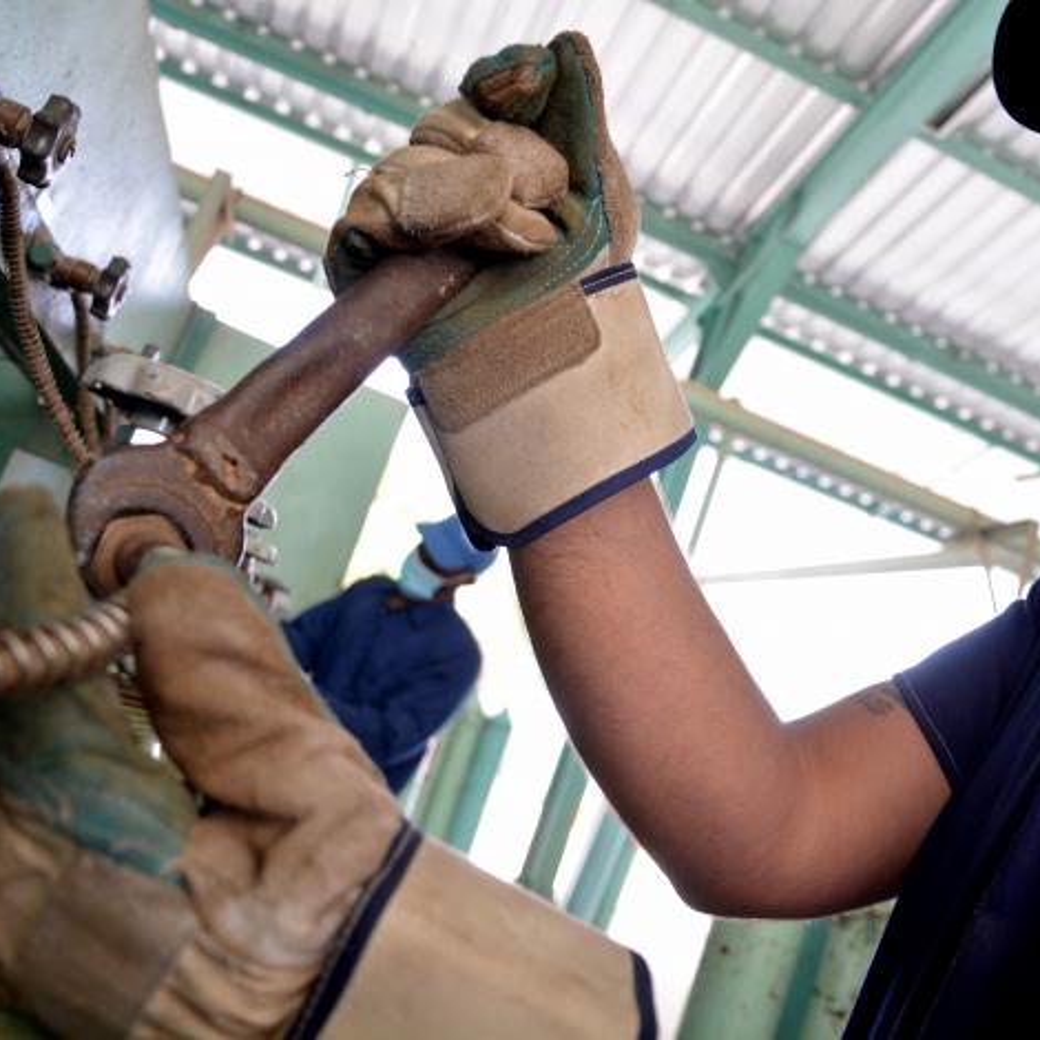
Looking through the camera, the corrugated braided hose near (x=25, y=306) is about 40 inches away.
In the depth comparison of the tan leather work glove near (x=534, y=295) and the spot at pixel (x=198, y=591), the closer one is the spot at pixel (x=198, y=591).
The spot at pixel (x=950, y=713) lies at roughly 36 inches from the camera.
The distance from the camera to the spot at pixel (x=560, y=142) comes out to 33 inches.
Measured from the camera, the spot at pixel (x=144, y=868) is 26 inches away.
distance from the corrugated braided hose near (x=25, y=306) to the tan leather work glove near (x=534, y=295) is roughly 13 inches
